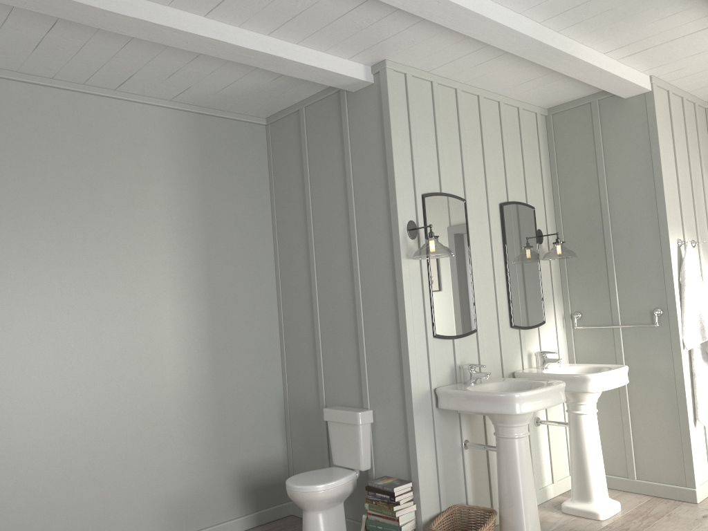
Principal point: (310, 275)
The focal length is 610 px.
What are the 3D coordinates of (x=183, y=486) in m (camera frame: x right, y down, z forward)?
(-0.78, 1.29, 3.72)

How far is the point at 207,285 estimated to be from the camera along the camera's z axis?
3.95 meters

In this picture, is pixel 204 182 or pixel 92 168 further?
pixel 204 182

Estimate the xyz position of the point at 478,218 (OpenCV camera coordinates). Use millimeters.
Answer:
(1080, -362, 3937)

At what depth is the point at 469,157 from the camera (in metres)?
3.94

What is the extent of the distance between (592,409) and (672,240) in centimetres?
124

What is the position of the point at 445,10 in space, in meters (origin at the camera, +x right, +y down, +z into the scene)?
(0.61, -1.19, 2.75)

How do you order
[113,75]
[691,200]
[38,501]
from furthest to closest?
[691,200], [113,75], [38,501]

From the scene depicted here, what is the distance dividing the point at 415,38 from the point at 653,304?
7.88ft

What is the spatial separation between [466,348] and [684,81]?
2.47 meters

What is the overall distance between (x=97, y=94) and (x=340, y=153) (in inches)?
58.4

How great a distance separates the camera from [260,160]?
14.2 feet

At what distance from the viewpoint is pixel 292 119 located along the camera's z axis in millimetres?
4150

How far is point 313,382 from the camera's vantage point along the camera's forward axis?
4.02 meters

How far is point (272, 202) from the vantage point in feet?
14.2

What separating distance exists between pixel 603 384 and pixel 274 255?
88.7 inches

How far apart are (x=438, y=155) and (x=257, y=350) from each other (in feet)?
5.70

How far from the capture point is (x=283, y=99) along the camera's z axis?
4.00 m

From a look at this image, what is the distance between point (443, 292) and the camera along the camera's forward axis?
11.8 feet

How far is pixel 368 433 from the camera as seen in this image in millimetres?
3569

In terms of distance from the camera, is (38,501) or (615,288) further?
(615,288)

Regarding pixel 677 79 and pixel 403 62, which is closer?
pixel 403 62

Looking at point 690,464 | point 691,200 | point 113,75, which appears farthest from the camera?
point 691,200
